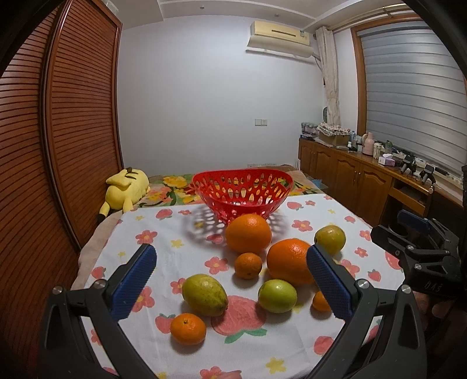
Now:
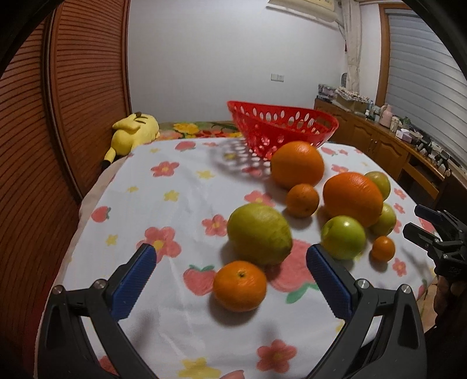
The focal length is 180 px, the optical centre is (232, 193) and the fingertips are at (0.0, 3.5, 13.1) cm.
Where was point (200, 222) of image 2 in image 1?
[169, 284]
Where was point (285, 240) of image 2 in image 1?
[218, 301]
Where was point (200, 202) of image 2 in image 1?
[171, 268]
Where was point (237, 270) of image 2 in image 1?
[183, 319]
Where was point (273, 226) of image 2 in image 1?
[207, 292]
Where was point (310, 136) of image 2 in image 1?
[262, 206]
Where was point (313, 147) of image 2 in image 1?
[263, 217]
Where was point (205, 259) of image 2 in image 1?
[170, 310]
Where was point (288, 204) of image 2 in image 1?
[236, 269]
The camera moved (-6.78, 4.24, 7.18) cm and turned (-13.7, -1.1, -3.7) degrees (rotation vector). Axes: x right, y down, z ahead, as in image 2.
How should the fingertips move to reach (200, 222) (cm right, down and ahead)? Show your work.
Same point in image 1: (169, 284)
Lens distortion: too large to triangulate
Estimated depth ≈ 21.9 cm
Right of the camera = (x − centre x) × depth / focal length = (200 − 232) × 21.9 / 180 = -3.9 cm
Down from the camera = (y − centre y) × depth / focal length = (222 − 193) × 21.9 / 180 = 3.5 cm
Offset = (right, down, depth) − fingertips = (-3.9, 3.5, 21.9) − (0.0, 3.5, 13.1) = (-3.9, 0.0, 8.8) cm
Between the fingers? no
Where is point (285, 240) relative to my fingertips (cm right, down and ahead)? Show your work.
Same point in image 1: (218, 301)
Lens distortion: too large to triangulate
Estimated depth ≈ 15.1 cm
Right of the camera ≈ 4.7 cm
Down from the camera ≈ 4.2 cm
Offset = (right, down, depth) − fingertips = (4.7, 4.2, 15.1) − (0.0, 3.5, 13.1) = (4.7, 0.7, 2.0) cm
Between the fingers? no
